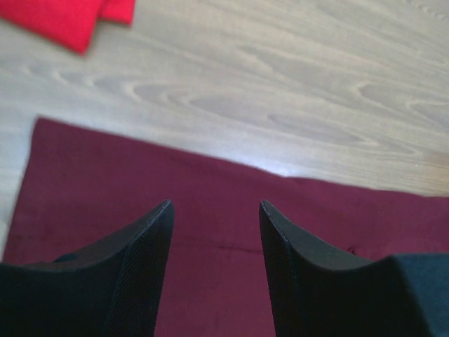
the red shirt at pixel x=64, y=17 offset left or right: 131 millimeters left.
